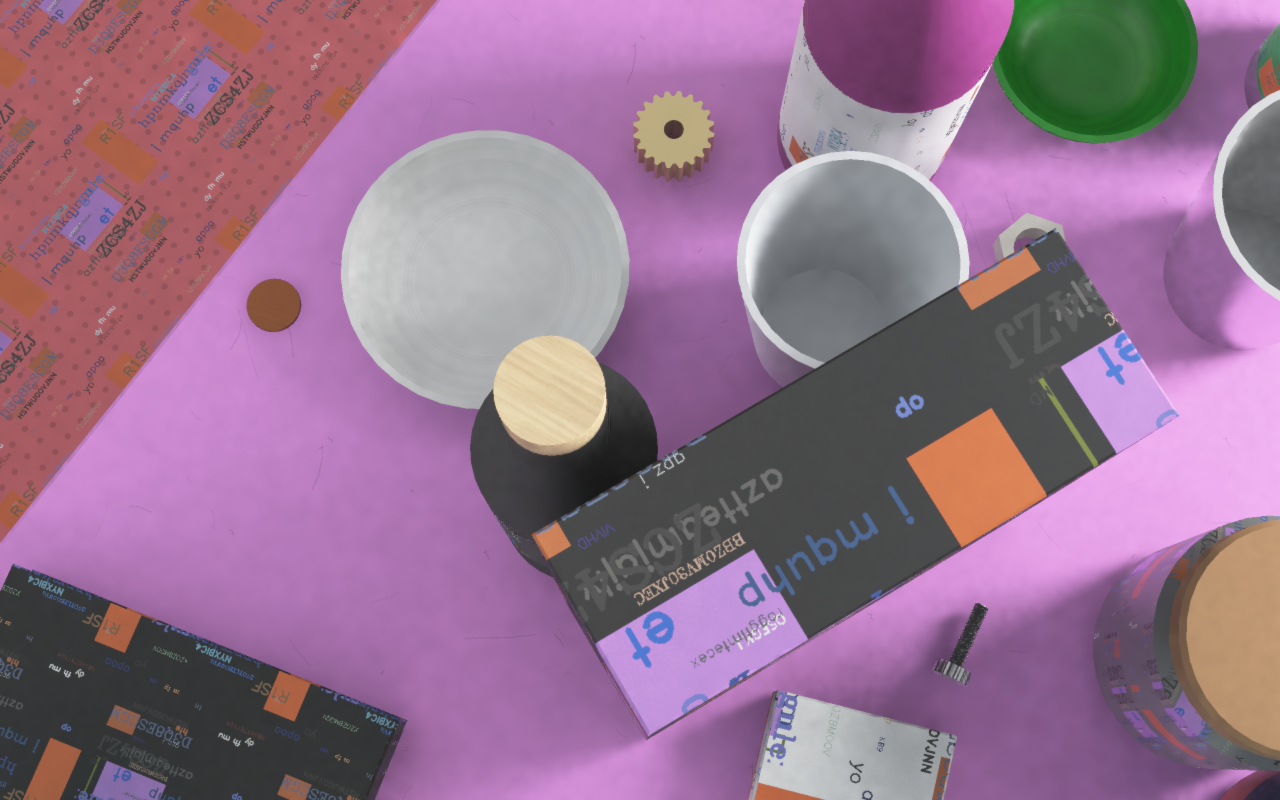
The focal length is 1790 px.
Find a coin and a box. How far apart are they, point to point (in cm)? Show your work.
Coin: at (273, 305), depth ≈ 72.1 cm
Box: at (851, 481), depth ≈ 48.2 cm
Difference across the image ≈ 21.3 cm
Depth difference = 72.1 − 48.2 = 23.9 cm
Straight-line distance = √(difference across the image² + depth difference²) = √(21.3² + 23.9²) = 32.0 cm
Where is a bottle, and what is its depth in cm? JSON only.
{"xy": [555, 437], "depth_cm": 47.9}
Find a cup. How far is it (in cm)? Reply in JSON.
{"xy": [842, 256], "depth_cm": 70.7}
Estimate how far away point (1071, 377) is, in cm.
48.7
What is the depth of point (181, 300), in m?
1.67
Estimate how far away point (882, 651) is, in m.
0.70
